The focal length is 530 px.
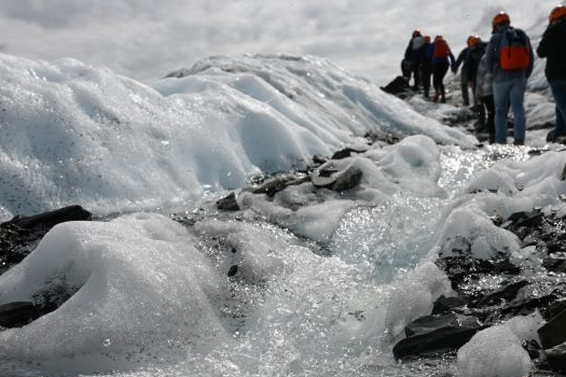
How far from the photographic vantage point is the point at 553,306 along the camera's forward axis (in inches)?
103

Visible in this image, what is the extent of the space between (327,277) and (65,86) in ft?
16.5

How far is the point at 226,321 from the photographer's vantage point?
3462mm

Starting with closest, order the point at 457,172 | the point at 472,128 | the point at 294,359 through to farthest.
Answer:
the point at 294,359
the point at 457,172
the point at 472,128

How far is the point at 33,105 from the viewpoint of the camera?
22.5 ft

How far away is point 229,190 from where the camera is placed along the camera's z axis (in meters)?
7.24

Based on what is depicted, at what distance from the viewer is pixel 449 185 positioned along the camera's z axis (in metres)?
6.10

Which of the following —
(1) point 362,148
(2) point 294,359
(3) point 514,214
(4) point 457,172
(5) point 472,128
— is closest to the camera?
(2) point 294,359

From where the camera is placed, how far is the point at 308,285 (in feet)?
12.6

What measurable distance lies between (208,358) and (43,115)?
190 inches

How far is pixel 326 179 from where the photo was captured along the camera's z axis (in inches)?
244

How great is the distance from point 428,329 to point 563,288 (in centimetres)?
86

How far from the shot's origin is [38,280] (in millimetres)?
3909

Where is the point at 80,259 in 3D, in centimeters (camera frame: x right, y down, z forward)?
(-134, 48, 379)

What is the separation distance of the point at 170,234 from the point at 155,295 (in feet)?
3.56

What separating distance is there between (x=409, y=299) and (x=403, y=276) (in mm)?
723

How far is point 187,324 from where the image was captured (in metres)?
3.30

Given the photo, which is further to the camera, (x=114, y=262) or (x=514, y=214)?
(x=514, y=214)

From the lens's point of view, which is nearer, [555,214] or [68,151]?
[555,214]

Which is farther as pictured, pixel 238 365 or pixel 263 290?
pixel 263 290

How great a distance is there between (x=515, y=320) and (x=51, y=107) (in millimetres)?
6075

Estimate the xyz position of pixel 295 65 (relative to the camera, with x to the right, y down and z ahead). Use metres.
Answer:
(0.38, -3.13, 13.82)

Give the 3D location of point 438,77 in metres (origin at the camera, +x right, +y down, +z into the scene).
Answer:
(5.79, -4.15, 19.41)
